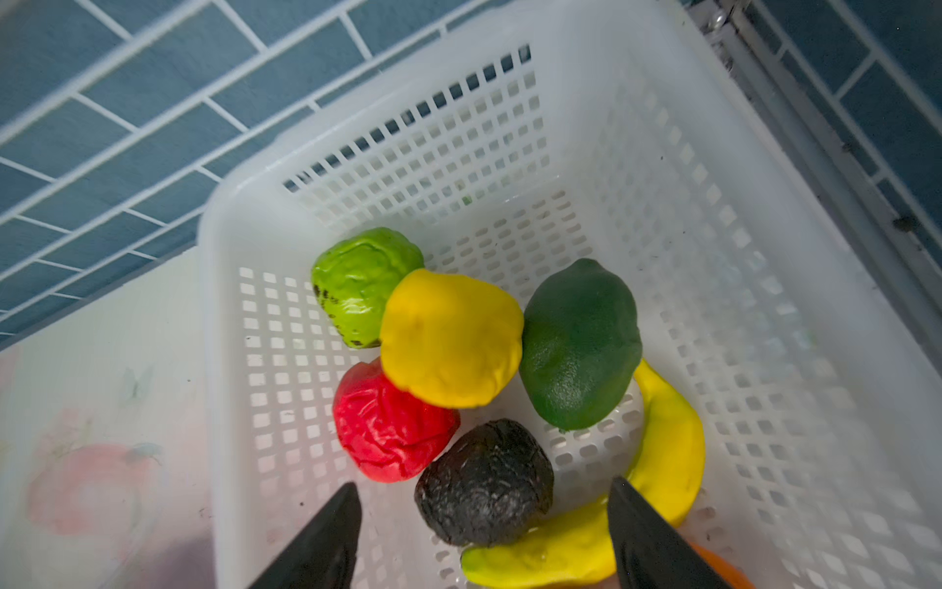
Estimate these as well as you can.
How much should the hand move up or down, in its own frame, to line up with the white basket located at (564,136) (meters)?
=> 0.083 meters up
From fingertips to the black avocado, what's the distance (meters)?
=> about 0.077 meters
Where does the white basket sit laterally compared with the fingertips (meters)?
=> 0.059 meters right
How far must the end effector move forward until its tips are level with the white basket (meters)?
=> about 0.187 meters
